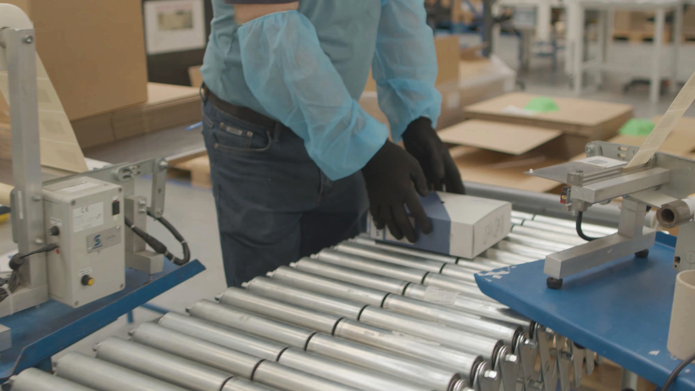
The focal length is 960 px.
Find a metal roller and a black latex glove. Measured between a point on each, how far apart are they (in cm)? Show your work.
Metal roller: pixel (409, 347), depth ≈ 149.3 cm
Black latex glove: pixel (396, 191), depth ≈ 182.6 cm
Difference across the image ≈ 24.5 cm
Depth difference = 182.6 − 149.3 = 33.3 cm
Distance = √(difference across the image² + depth difference²) = √(24.5² + 33.3²) = 41.3 cm
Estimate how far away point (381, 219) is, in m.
1.86
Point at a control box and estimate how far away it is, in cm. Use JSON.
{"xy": [85, 239], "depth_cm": 160.2}
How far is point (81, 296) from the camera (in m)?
1.63
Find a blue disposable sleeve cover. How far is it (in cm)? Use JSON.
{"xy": [307, 93], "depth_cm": 173.4}
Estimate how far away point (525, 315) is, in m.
1.56
